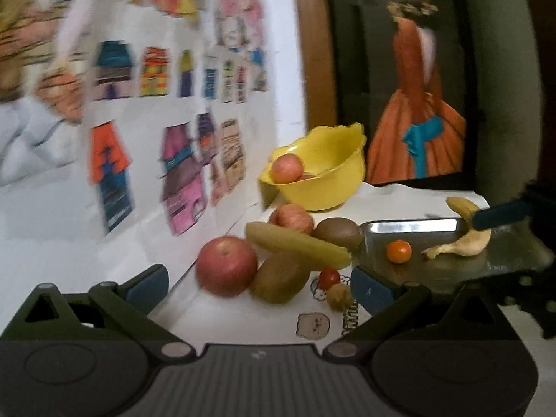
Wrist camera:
Test: the yellow bowl width greater than 0.11 m? Answer: yes
Test: the kiwi at <283, 273> width greater than 0.11 m? Answer: no
Test: the apple at <226, 265> width greater than 0.03 m? Answer: yes
What is the distance between the kiwi at <283, 273> and the yellow bowl at <330, 154>, measured point to point in m? Answer: roughly 0.388 m
